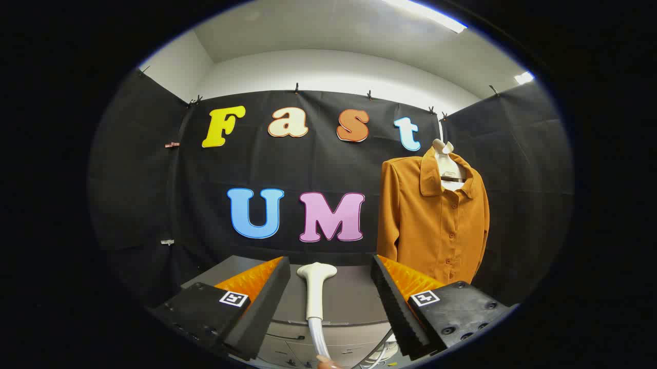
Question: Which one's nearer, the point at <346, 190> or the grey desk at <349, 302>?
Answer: The grey desk at <349, 302>.

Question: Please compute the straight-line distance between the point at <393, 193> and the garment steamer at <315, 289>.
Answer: 33 cm.

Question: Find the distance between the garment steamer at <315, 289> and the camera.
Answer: 33 cm.

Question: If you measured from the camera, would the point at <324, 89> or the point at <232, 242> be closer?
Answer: The point at <232, 242>.

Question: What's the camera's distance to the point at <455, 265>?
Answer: 37 cm.

